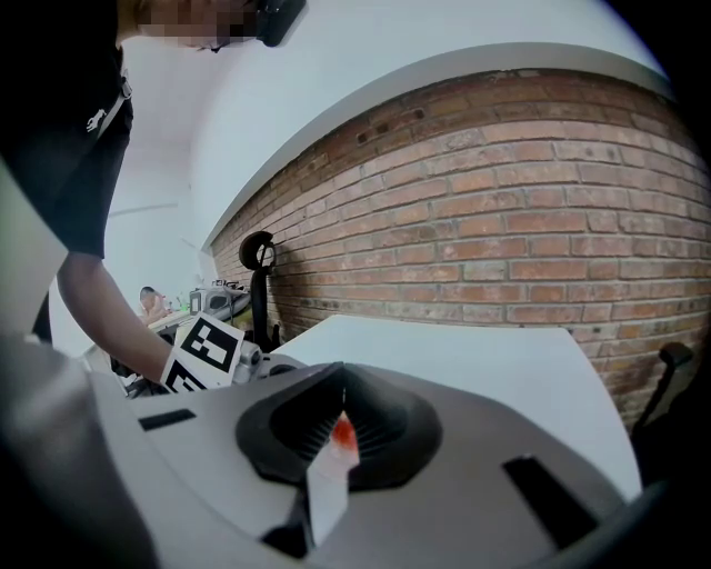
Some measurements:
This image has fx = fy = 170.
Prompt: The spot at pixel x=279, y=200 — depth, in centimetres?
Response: 74.2 centimeters.

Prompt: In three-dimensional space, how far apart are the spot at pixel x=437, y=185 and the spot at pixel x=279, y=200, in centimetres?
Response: 70.5 centimeters.

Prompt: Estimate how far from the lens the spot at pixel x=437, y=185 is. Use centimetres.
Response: 38.0 centimeters.

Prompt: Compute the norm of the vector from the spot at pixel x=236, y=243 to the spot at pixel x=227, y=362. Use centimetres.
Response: 139.5 centimeters.

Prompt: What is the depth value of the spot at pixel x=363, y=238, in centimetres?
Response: 54.6 centimeters.

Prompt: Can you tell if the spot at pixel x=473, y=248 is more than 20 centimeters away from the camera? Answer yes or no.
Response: Yes.

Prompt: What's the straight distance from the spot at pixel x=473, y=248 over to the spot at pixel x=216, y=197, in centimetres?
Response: 150.2 centimeters.

